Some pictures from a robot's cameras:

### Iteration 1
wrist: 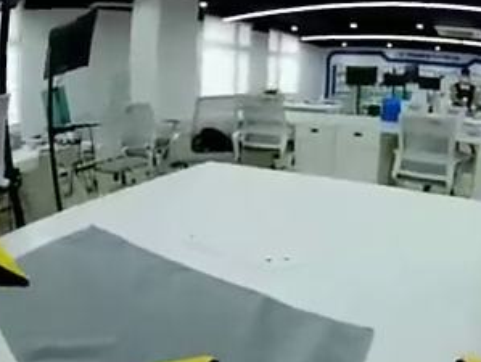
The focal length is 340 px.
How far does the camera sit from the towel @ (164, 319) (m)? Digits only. 0.45
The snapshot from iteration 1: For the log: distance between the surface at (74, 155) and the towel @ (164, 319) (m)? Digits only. 2.34

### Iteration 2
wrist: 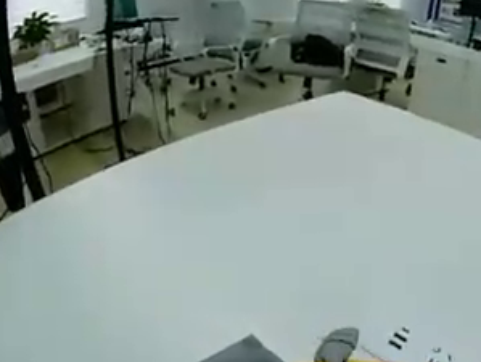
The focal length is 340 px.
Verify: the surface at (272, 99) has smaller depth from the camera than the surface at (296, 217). no
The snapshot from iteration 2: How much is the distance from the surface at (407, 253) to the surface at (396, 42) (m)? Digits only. 2.35
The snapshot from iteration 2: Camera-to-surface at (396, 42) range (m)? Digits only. 2.19

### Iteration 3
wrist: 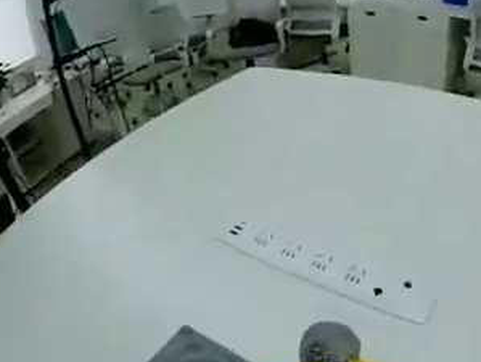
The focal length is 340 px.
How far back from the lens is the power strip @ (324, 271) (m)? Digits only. 0.36
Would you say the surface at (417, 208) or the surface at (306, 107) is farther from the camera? surface at (306, 107)
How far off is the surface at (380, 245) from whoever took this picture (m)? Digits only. 0.37
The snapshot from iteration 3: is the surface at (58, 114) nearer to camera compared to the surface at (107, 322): no
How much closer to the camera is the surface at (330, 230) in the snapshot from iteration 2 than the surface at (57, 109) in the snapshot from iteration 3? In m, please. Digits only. 2.23

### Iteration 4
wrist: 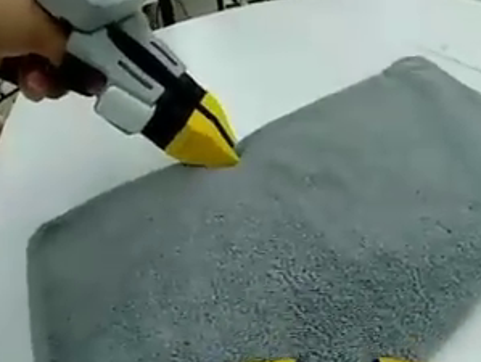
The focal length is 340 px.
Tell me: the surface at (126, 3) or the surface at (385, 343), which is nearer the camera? surface at (385, 343)
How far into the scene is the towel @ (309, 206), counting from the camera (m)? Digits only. 0.18
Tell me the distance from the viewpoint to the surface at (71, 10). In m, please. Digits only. 0.15
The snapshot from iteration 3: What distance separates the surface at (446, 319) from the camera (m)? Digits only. 0.27
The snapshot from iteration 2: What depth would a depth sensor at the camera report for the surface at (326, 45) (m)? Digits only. 2.17
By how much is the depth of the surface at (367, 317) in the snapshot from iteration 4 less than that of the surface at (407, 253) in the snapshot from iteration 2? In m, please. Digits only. 0.22
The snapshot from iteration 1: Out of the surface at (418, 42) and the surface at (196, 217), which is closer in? surface at (196, 217)
